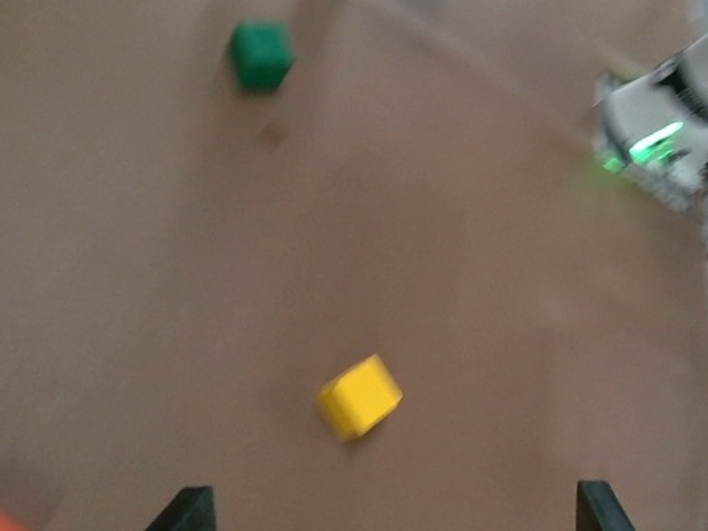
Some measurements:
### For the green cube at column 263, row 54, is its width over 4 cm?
yes

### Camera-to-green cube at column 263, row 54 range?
about 66.1 cm

